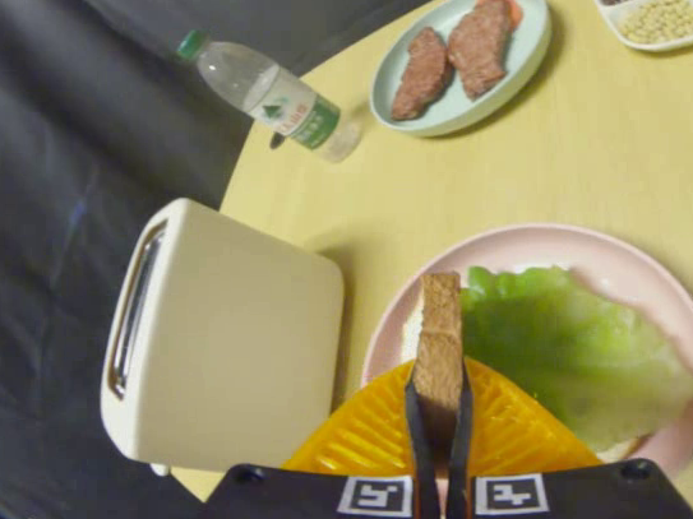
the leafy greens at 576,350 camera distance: 17 cm.
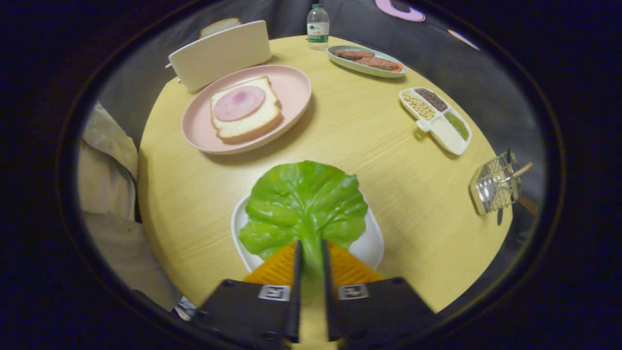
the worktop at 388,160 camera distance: 18 cm.
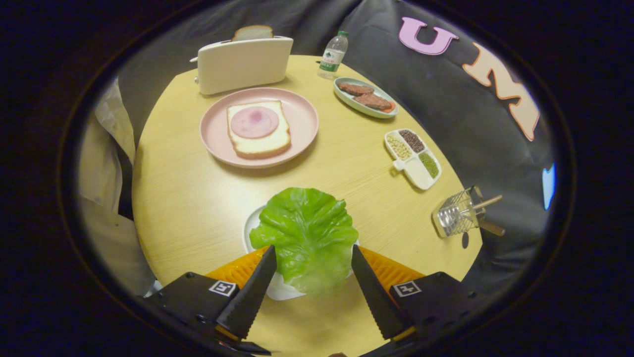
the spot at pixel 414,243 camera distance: 23 cm.
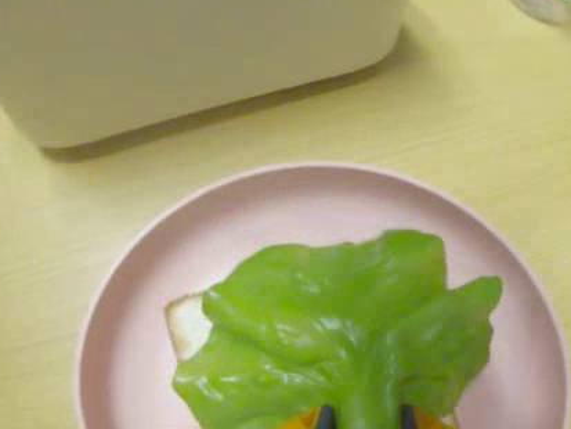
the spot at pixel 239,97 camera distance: 22 cm.
